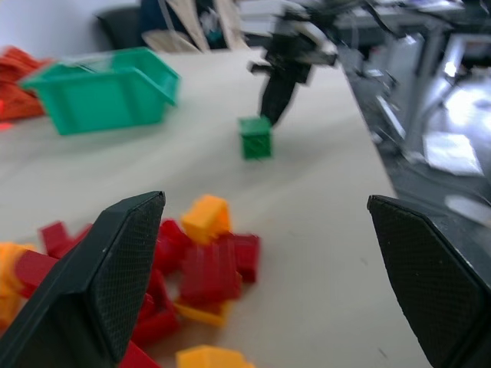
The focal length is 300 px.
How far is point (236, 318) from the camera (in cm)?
17.2
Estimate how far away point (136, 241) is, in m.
0.077
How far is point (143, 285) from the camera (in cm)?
8.2
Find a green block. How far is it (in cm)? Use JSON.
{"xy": [255, 128], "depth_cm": 31.1}
